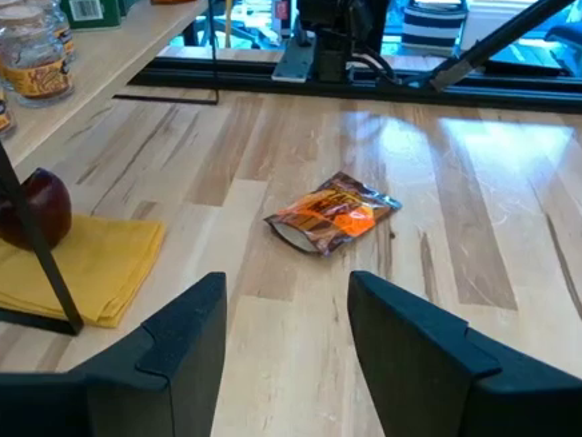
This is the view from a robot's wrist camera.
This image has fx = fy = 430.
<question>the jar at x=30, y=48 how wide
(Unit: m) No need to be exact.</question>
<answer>Best guess: 0.04 m.</answer>
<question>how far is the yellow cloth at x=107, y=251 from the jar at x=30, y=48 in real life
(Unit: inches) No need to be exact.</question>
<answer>I'd say 7 in.</answer>
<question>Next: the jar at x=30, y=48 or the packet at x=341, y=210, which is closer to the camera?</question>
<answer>The jar is nearer.</answer>
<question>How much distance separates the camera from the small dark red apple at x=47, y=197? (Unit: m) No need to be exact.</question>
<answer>The depth is 0.37 m.</answer>
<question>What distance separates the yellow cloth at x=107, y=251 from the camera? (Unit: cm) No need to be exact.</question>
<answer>Its depth is about 39 cm.</answer>
